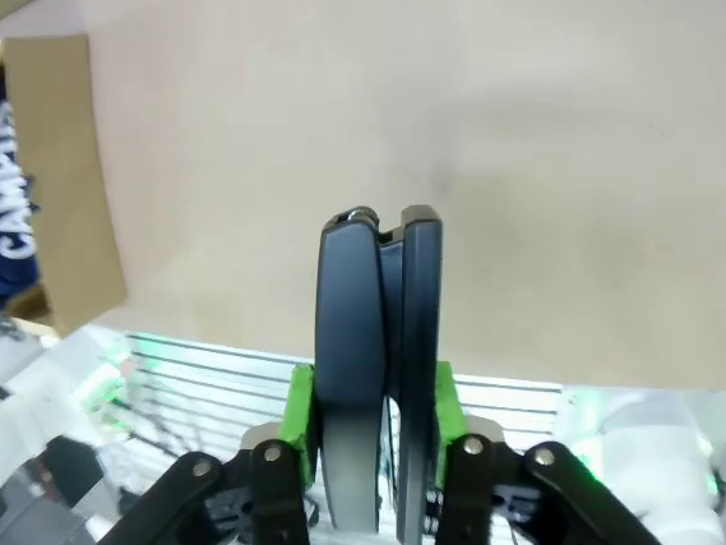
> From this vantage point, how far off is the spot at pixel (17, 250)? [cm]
Approximately 33.0 cm.
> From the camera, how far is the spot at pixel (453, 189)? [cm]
Approximately 27.2 cm.
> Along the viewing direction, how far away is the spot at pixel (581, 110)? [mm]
Approximately 233 mm.
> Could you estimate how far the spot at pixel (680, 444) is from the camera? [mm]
Approximately 381 mm.
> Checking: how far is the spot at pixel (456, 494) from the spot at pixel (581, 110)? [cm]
Approximately 22.7 cm.
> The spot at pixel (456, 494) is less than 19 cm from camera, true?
Yes.
